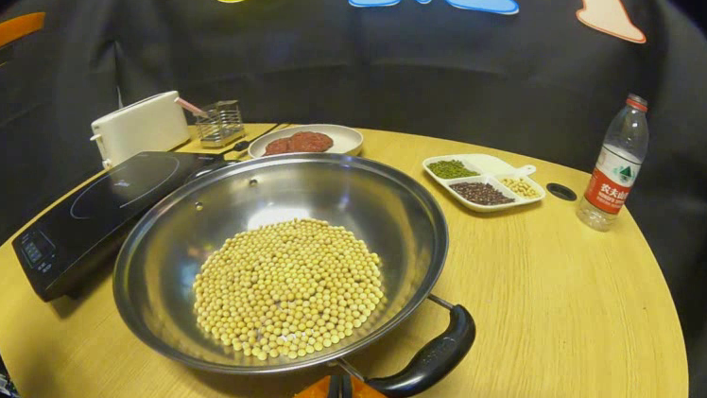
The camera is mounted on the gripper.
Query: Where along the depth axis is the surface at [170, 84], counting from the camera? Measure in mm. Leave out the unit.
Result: 781
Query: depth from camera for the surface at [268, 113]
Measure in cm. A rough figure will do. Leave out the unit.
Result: 79
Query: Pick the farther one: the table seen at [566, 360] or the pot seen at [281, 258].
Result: pot
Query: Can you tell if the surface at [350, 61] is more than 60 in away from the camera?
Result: No.
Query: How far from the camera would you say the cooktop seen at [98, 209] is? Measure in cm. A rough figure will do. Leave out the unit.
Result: 31
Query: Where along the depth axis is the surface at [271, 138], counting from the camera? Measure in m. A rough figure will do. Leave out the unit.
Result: 0.58
